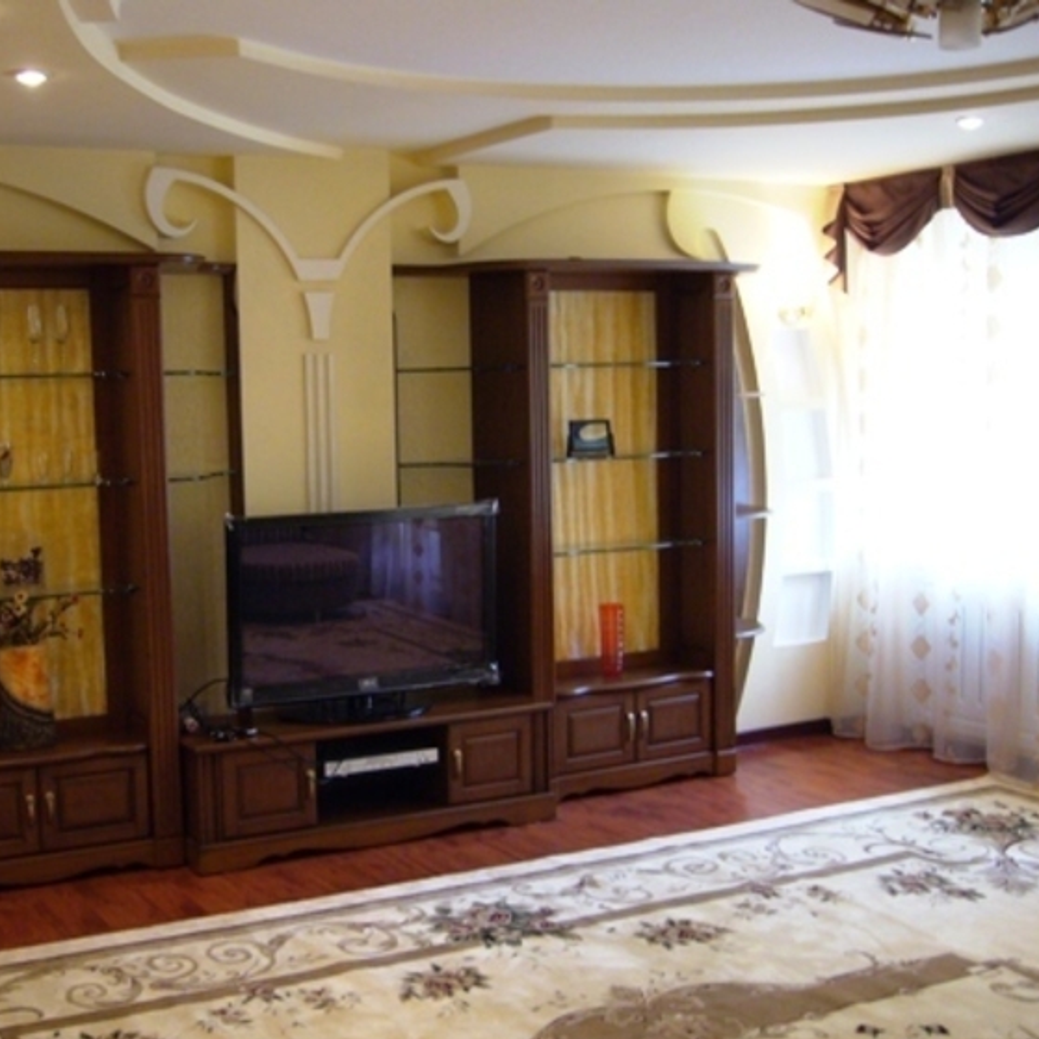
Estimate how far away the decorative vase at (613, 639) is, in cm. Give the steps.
Opposite edges: (611, 601), (611, 677)
Physical span ~ 30.3 cm
Apparent span = 677 - 601 = 76 px
Focal length ~ 1500 px
Distance from the camera = focal length * physical span / apparent span = 1500 * 30.3 / 76 = 598.0 cm
